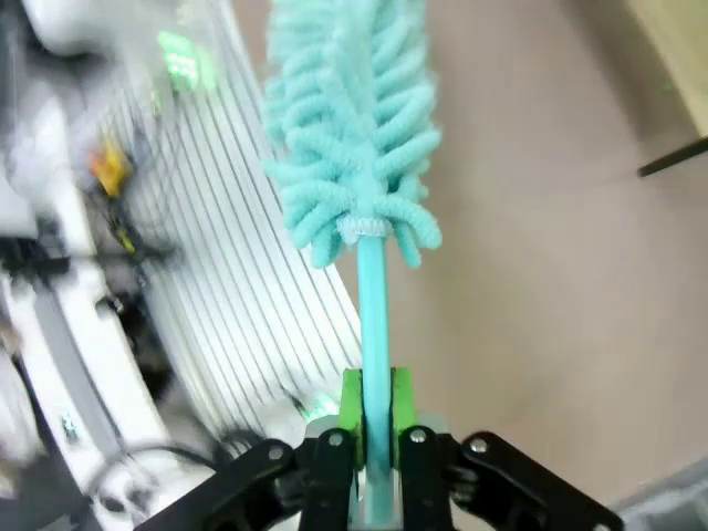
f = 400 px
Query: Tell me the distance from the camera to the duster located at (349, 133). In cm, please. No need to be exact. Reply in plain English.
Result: Depth: 12 centimeters.
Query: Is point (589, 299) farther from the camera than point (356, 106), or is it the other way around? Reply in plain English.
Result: I think point (589, 299).
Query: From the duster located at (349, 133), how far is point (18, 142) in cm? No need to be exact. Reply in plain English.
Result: They're about 118 centimeters apart.
